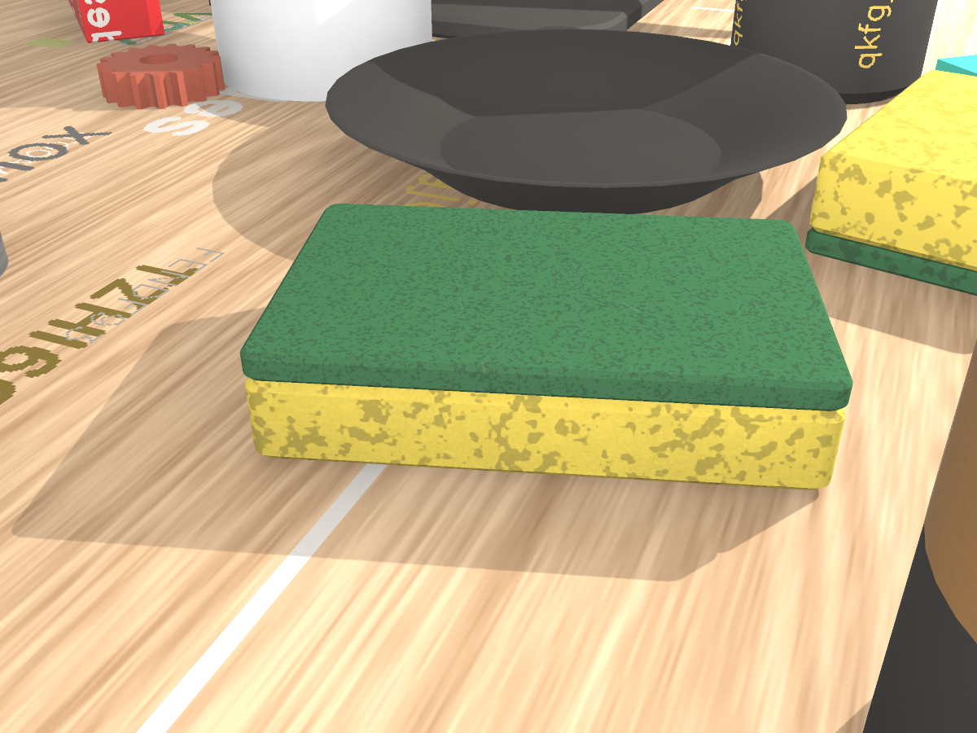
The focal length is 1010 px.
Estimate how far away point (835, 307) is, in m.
0.247
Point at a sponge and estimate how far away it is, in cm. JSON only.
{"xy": [551, 347], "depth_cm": 18.4}
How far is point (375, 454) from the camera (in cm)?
19.1
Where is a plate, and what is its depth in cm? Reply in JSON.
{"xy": [585, 116], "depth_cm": 36.0}
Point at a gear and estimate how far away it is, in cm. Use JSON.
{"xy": [160, 76], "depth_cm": 37.7}
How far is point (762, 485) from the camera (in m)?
0.185
